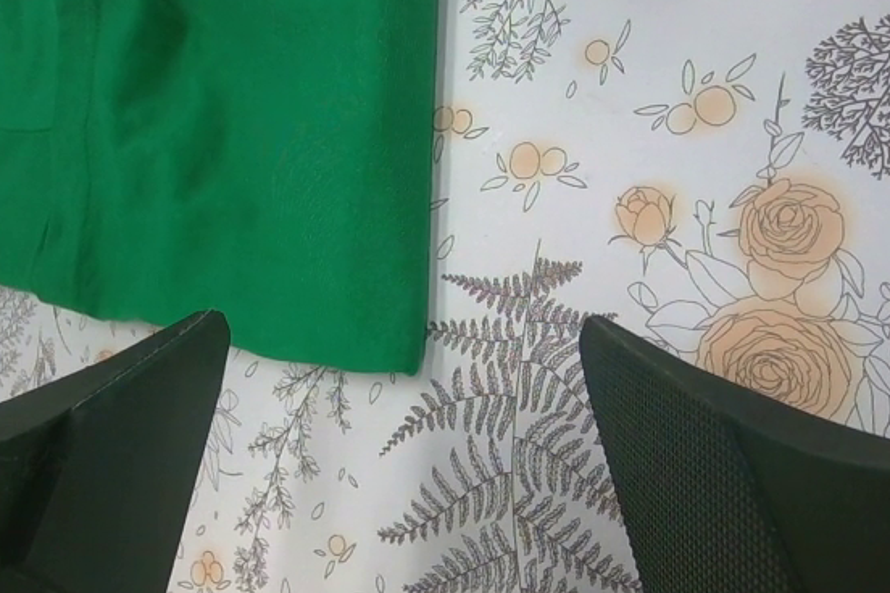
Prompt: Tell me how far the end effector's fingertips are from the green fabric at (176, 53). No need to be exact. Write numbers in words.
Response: Eight inches

